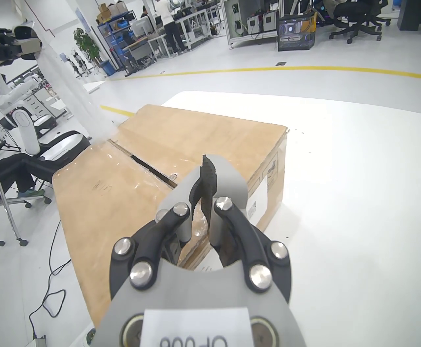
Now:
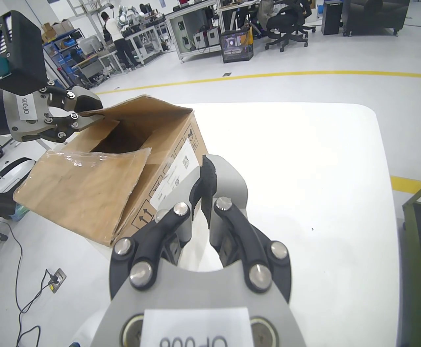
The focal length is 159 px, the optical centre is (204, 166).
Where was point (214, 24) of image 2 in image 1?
[272, 8]
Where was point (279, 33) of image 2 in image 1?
[347, 22]
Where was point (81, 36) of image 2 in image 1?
[134, 18]
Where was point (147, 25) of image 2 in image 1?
[198, 8]
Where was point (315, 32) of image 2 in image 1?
[390, 25]
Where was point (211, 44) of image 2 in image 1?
[266, 29]
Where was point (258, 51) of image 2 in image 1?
[320, 41]
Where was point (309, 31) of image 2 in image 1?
[383, 23]
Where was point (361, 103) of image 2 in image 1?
out of view
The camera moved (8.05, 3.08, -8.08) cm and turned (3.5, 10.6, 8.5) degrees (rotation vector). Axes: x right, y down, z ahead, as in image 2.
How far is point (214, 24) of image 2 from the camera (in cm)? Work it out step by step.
Match in image 1: (272, 8)
Lens distortion: too large to triangulate
Depth ≈ 312.6 cm
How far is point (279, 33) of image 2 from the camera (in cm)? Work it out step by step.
Match in image 1: (347, 22)
Lens distortion: too large to triangulate
Depth ≈ 250.3 cm
